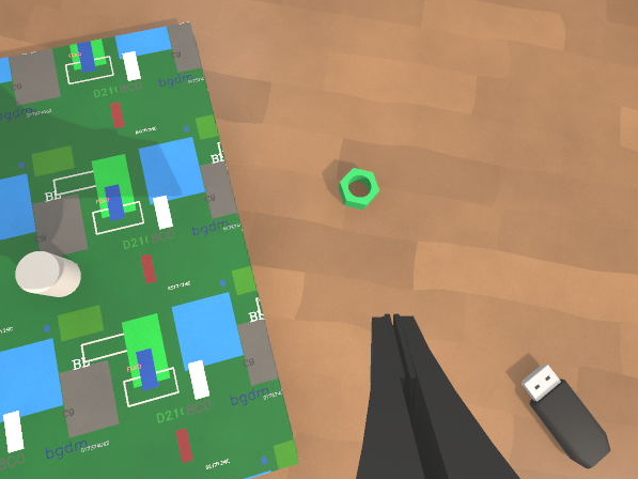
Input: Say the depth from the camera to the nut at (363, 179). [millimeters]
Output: The nut at (363, 179) sits about 208 millimeters away.
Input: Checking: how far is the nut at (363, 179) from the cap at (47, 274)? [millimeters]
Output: Around 136 millimeters, point to point.
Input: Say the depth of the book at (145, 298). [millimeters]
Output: Roughly 185 millimeters.
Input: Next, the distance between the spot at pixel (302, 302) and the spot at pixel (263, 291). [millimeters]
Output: My estimate is 18 millimeters.
